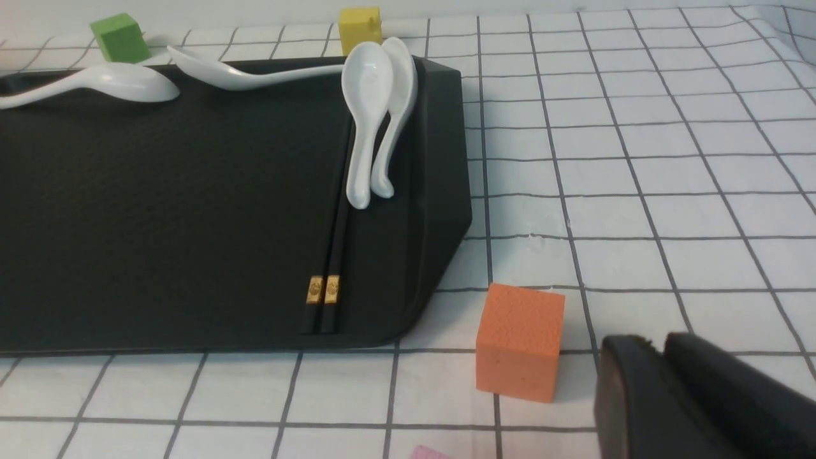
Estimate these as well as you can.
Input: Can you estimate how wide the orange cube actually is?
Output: About 3.5 centimeters.
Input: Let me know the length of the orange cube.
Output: 5.0 centimeters.
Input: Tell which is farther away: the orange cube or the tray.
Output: the tray
